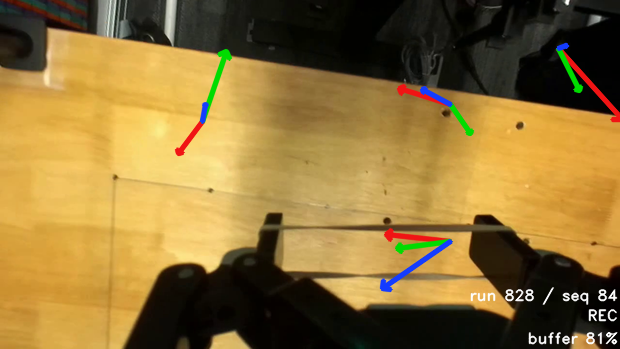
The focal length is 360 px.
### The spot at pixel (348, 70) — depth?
about 125 cm

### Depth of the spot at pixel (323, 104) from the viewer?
about 38 cm

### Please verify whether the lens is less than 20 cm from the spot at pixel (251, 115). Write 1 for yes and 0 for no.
0

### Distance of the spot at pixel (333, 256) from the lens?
about 40 cm

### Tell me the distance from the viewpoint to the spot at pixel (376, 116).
about 38 cm

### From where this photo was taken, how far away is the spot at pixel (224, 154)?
about 38 cm

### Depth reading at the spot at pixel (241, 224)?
about 39 cm

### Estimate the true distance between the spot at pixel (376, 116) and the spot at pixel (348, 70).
about 93 cm

